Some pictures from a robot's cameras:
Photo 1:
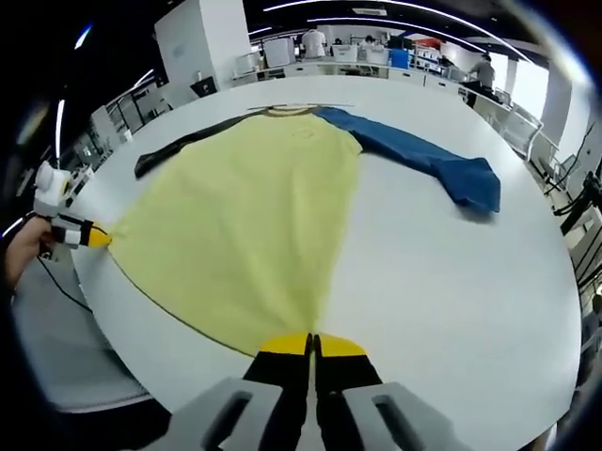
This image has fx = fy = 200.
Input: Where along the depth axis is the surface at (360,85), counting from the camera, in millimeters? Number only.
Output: 527
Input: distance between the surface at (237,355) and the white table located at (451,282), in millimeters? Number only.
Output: 163
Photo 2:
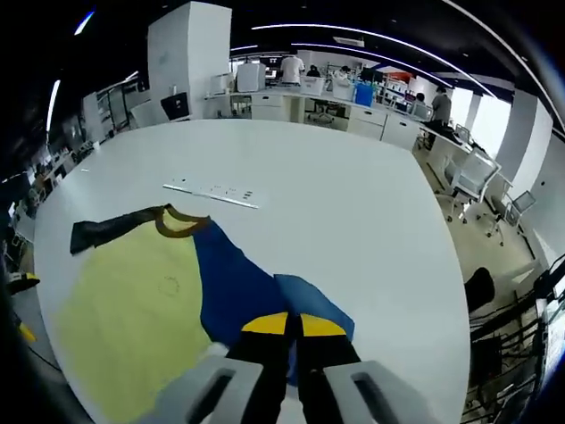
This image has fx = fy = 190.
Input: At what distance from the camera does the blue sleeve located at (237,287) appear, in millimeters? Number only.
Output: 232
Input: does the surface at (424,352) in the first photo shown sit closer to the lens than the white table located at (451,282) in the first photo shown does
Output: Yes.
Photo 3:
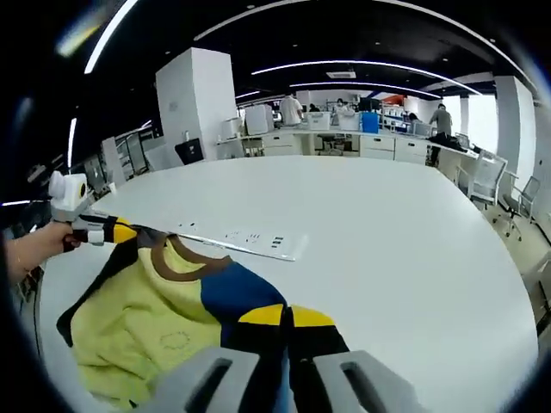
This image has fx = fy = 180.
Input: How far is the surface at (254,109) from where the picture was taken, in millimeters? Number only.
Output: 1842
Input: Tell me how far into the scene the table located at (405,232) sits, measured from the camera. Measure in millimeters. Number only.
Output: 255
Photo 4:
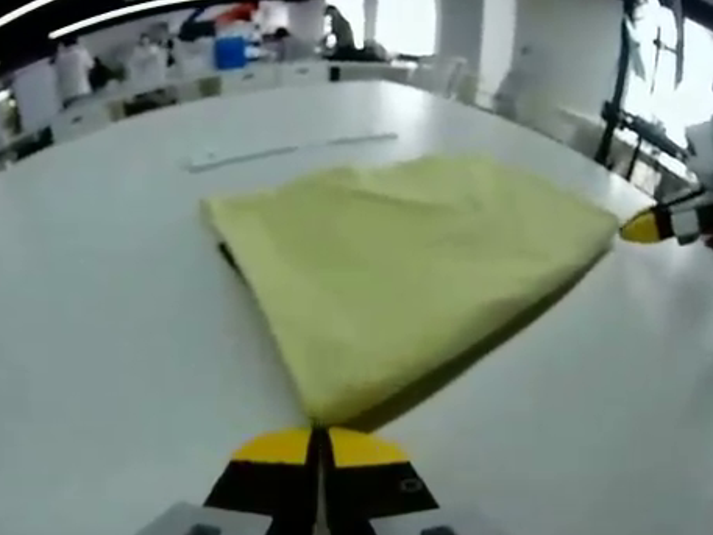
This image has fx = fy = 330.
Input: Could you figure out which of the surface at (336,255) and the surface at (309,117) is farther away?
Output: surface at (309,117)
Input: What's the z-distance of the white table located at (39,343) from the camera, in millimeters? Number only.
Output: 129
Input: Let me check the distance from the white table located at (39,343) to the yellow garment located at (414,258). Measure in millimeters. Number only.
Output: 248
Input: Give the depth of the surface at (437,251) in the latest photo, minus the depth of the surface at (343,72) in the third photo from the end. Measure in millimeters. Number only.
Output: -3866
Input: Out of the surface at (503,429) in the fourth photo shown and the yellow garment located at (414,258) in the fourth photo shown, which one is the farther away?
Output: yellow garment located at (414,258) in the fourth photo shown
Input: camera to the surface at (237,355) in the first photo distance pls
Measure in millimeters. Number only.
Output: 109
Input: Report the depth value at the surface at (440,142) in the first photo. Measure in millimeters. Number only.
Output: 248
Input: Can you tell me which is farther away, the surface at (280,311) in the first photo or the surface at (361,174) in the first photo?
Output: surface at (361,174) in the first photo
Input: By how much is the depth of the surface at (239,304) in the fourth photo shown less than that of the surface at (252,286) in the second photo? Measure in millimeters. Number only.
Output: 61
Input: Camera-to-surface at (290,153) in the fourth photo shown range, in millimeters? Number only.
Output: 372
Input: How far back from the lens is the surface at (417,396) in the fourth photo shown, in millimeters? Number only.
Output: 136
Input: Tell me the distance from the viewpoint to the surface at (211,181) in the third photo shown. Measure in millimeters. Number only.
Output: 590
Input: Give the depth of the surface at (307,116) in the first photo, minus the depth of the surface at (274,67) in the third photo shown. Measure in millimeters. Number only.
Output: -3031
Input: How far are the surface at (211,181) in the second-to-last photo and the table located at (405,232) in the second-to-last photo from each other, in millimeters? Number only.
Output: 587
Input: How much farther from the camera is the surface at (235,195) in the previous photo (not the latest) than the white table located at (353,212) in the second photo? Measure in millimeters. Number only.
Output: 96
